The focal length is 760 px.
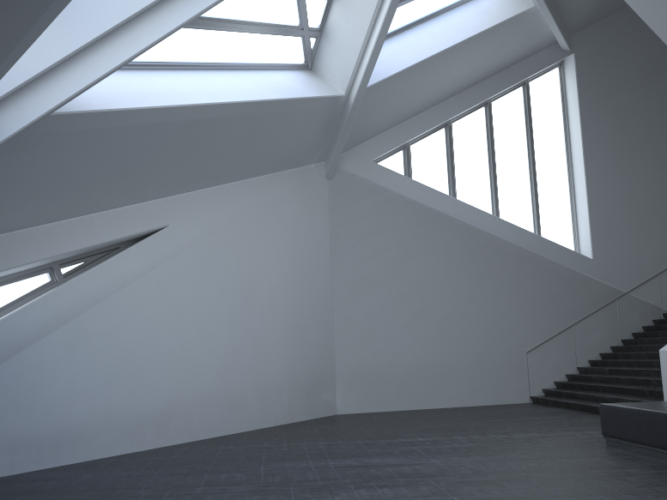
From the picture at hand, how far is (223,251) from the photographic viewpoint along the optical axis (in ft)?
46.4

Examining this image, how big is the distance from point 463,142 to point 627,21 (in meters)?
6.60

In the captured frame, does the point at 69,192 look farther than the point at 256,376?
No

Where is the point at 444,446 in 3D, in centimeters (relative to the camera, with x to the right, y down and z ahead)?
(160, 284, 1109)

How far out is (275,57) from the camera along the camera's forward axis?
15.3 metres

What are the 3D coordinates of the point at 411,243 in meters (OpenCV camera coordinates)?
(1.93, -0.17, 18.96)

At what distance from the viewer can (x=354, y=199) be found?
60.9 ft

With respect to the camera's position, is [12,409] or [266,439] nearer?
[12,409]

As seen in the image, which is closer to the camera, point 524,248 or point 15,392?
point 15,392

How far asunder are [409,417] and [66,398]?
8072 millimetres

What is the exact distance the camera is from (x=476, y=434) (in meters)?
12.6

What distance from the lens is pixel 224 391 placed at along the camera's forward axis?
45.1ft

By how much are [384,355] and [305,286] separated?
289 centimetres

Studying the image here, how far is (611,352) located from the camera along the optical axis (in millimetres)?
19855

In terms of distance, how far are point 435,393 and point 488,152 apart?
6760mm

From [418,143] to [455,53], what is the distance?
2694 millimetres

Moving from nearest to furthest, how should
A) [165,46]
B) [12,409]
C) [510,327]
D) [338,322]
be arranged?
1. [12,409]
2. [165,46]
3. [338,322]
4. [510,327]

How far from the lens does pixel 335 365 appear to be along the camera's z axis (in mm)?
17780

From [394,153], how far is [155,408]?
1023 centimetres

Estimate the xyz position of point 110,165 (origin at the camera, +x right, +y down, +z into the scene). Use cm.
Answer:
(-329, -125, 1110)

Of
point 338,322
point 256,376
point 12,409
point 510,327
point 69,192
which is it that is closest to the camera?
point 12,409

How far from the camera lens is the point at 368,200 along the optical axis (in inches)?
736

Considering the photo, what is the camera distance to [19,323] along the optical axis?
9885 millimetres
